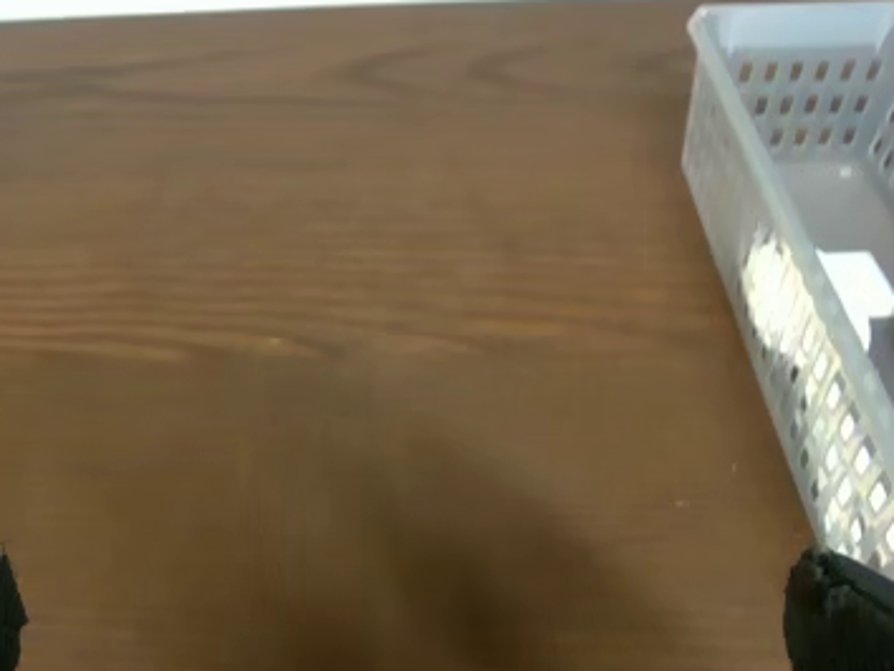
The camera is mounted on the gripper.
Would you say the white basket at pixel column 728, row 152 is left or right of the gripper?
That's right.
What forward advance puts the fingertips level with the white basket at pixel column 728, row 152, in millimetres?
It's 295 millimetres.
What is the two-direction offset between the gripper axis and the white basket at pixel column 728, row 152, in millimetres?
The gripper should go 152 millimetres to the right and 28 millimetres down.
